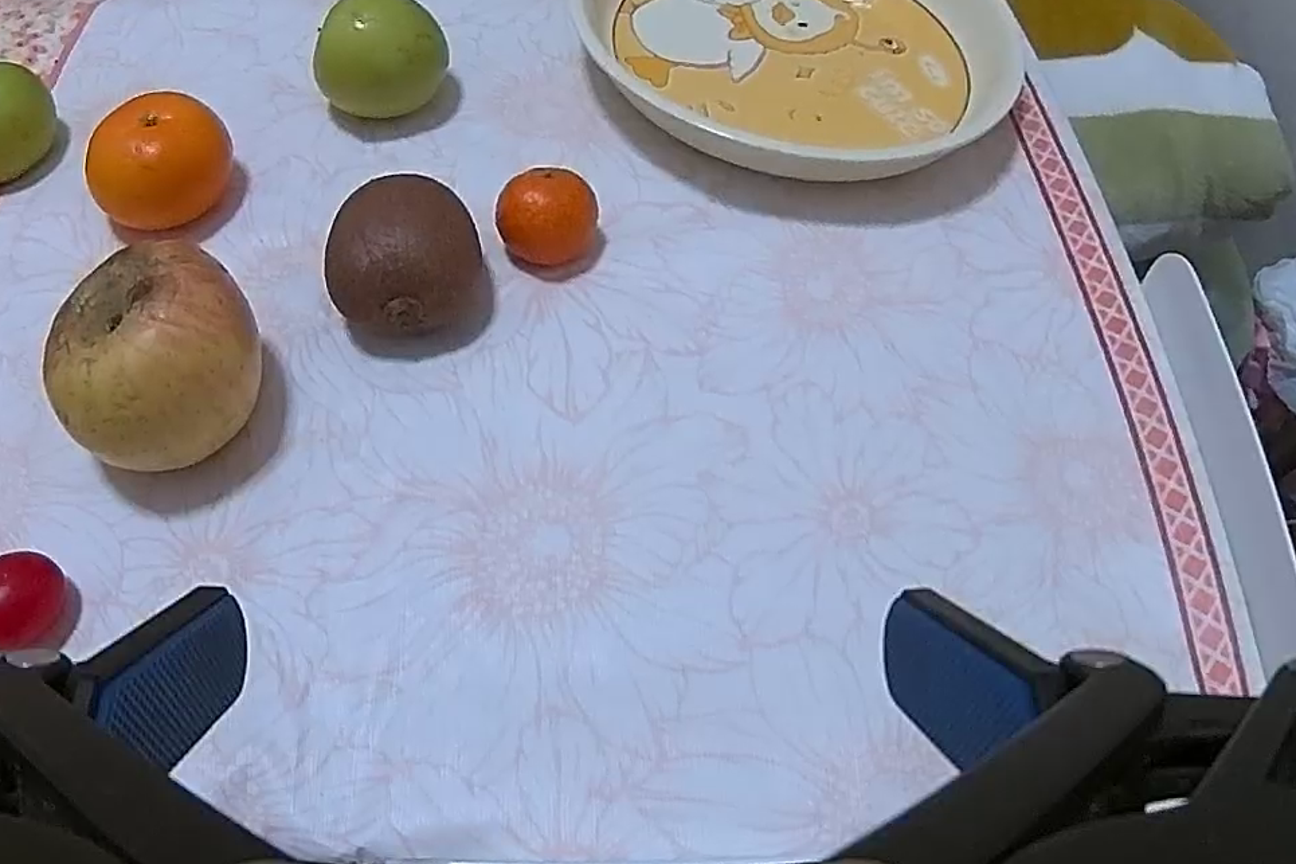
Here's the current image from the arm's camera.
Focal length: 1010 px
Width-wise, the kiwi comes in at 5.3 centimetres.
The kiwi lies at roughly 32.5 centimetres from the camera.
